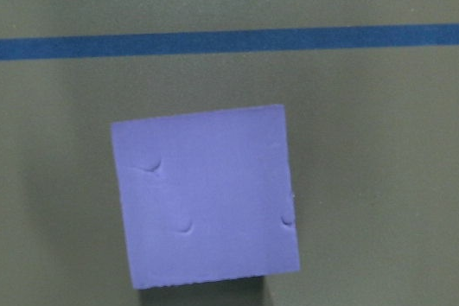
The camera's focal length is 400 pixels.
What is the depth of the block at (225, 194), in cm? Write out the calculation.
Actual size: about 6.0 cm
Endpoints: (122, 206), (290, 187)
Apparent size = sqrt((290 - 122)^2 + (206 - 187)^2) = 169 px
Distance from the camera = focal length * actual size / apparent size = 400 * 6.0 / 169 = 14.2 cm
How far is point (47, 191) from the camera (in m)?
0.200
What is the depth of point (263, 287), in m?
0.208
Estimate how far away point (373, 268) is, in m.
0.207
